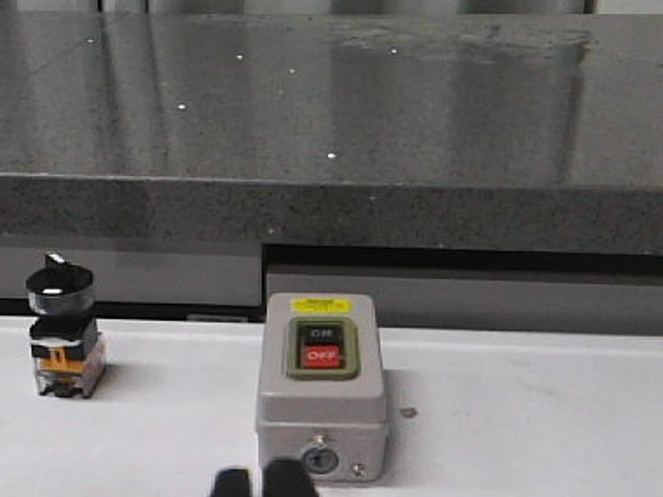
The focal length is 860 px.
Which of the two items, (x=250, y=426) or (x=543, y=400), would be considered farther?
(x=543, y=400)

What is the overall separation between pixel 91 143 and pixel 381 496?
301 millimetres

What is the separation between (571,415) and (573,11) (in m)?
0.747

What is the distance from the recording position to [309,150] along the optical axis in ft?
1.806

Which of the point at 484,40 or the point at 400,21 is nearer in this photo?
the point at 484,40

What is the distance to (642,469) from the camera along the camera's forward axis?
1.371ft

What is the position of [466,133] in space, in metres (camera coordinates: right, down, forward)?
(0.090, -0.077, 0.598)

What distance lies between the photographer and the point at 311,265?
0.526 metres

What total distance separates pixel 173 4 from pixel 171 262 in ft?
2.065

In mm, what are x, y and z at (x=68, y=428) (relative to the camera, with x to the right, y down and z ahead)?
(-134, 92, 426)

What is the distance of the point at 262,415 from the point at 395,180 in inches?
7.05

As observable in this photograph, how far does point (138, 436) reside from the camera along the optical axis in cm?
42.1

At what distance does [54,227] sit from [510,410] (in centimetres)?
27.9

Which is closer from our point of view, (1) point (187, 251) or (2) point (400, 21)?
(1) point (187, 251)

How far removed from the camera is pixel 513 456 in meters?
0.422

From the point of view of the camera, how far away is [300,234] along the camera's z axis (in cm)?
50.2

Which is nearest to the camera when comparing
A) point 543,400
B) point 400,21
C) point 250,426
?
point 250,426

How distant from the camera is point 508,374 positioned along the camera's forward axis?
492mm

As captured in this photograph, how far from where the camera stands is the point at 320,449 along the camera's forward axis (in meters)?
0.382

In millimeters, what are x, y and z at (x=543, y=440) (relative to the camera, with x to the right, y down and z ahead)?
(105, 96, 435)

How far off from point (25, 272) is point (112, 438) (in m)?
0.153

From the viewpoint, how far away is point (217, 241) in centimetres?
50.4

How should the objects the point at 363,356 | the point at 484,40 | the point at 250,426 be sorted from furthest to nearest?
1. the point at 484,40
2. the point at 250,426
3. the point at 363,356
